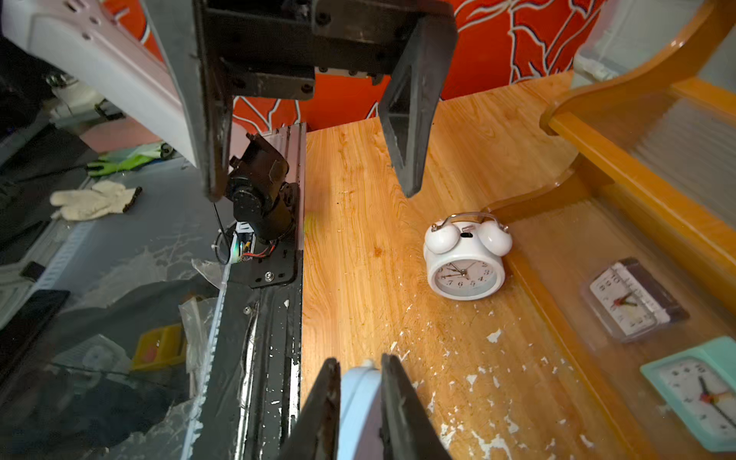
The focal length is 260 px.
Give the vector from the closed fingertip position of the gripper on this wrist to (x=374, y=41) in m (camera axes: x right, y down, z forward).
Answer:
(0.007, -0.143, 0.045)

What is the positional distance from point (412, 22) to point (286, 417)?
1.140ft

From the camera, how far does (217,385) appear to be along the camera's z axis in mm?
312

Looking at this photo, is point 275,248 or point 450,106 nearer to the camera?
point 275,248

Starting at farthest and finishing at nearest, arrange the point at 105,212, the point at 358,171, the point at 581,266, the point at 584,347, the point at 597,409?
the point at 105,212 > the point at 358,171 > the point at 581,266 > the point at 584,347 > the point at 597,409

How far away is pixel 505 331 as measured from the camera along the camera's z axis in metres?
0.296

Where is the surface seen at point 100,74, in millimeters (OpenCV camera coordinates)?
(-241, -129, 238)

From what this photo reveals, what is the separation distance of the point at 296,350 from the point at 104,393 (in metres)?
0.255

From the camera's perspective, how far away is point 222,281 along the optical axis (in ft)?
1.314

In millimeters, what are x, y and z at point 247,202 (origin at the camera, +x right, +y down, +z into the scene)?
(-150, -27, 345)

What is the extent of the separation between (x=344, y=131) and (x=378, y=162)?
5.63 inches

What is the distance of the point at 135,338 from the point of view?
37.0cm

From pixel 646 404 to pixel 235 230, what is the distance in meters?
0.556

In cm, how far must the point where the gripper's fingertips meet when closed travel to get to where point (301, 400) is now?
23.9

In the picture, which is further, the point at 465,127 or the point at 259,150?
the point at 465,127

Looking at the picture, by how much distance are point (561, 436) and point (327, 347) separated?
0.242m

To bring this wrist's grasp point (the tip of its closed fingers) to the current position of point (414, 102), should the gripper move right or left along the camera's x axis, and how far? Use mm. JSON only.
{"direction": "right", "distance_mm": 27}

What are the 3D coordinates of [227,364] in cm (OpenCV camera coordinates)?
(-16.8, 16.5, 32.5)

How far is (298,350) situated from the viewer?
0.323m

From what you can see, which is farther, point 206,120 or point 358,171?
point 358,171

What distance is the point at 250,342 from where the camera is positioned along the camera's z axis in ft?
1.105

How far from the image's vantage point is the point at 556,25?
56.8 centimetres

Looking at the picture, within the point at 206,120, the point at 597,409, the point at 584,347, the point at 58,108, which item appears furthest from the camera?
the point at 58,108

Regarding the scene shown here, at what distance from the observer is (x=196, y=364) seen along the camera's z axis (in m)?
0.332

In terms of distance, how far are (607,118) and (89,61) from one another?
48.4 centimetres

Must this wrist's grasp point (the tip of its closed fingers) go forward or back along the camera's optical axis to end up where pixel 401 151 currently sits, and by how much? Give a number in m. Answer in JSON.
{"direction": "forward", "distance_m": 0.057}

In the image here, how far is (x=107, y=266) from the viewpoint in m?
0.464
